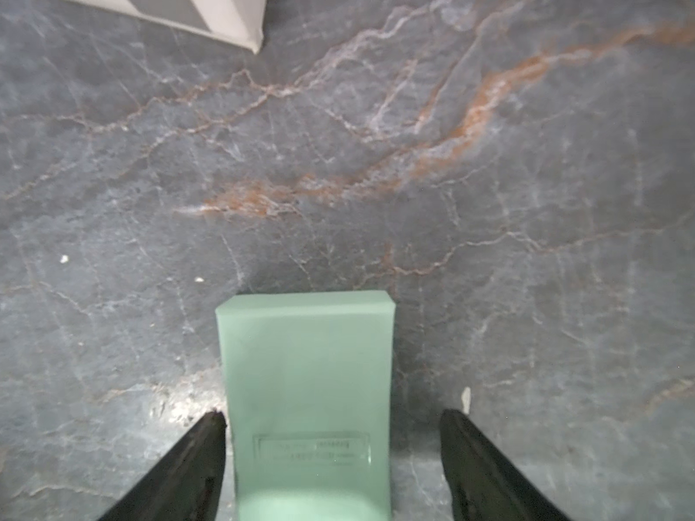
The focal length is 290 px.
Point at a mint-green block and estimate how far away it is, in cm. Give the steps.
Location: (306, 346)
Endpoints: (227, 405), (389, 405)
Span in the image = 389 - 227 = 162 px
Real span: about 4.7 cm
Depth = focal length * real span / span in the image = 290 * 4.7 / 162 = 8.4 cm
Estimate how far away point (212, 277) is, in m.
0.098
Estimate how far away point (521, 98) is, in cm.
8.9
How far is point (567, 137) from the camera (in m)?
0.089
